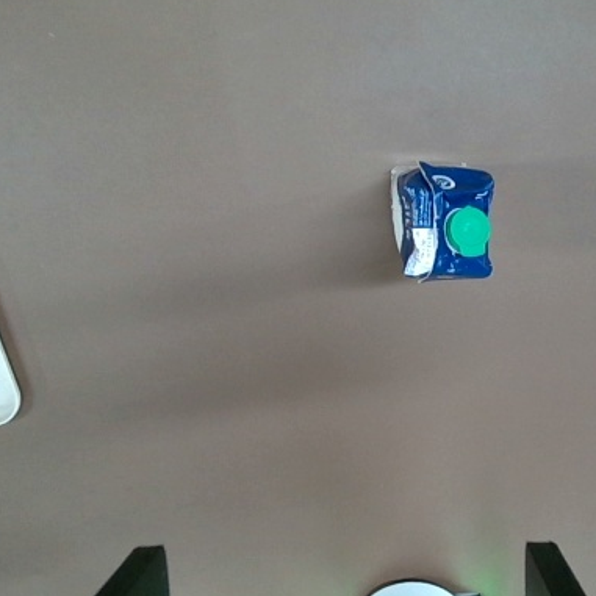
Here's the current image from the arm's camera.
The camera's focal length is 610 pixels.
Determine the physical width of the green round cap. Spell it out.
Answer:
three centimetres
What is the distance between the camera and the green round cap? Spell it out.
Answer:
forty-three centimetres
